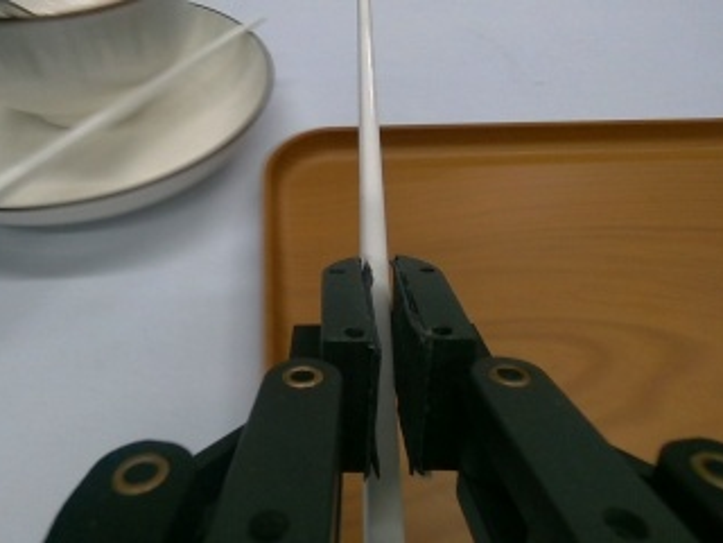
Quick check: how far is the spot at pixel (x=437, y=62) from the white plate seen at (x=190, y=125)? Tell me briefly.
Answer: That's roughly 16.2 cm.
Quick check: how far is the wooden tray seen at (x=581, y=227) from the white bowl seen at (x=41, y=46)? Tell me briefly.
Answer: That's roughly 22.7 cm.
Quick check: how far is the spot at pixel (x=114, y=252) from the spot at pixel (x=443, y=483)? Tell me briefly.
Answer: That's roughly 15.0 cm.
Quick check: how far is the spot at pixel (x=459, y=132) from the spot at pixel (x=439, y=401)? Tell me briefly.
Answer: That's roughly 19.1 cm.
